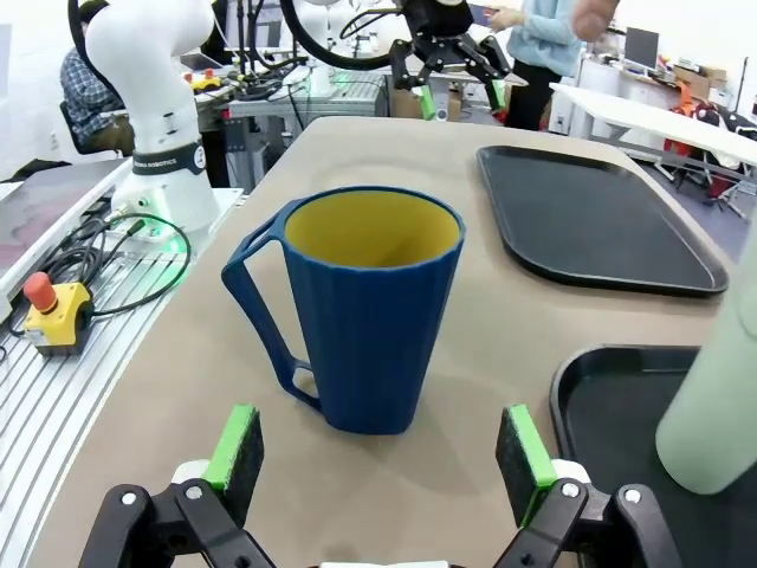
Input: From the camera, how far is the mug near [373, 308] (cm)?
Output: 15.9
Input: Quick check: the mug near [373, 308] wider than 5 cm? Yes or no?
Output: yes
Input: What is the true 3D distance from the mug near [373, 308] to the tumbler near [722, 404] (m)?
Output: 0.176
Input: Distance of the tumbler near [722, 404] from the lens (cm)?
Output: 15.4
